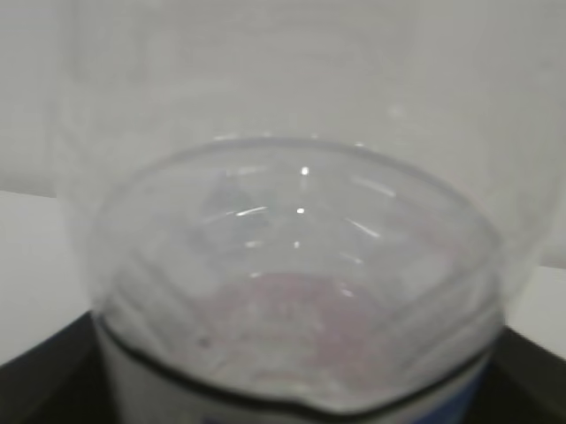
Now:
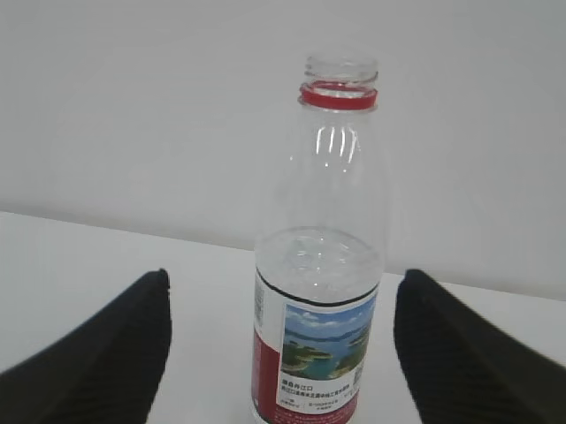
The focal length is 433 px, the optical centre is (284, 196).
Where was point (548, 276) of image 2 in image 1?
out of view
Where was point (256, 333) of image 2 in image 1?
out of view
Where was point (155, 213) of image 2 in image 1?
[46, 169]
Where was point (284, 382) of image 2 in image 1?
out of view
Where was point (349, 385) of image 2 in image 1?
out of view
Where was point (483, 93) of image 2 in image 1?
out of view
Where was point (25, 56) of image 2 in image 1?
out of view
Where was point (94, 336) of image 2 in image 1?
on the gripper
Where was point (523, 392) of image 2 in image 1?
on the gripper
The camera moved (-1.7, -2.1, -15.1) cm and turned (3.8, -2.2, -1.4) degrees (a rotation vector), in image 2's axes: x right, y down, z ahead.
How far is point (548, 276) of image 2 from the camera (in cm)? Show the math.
Same point in image 1: out of view, so can't triangulate
Depth by eye: about 41.4 cm
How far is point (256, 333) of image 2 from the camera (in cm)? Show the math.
Same point in image 1: out of view, so can't triangulate
Depth by eye: about 22.9 cm
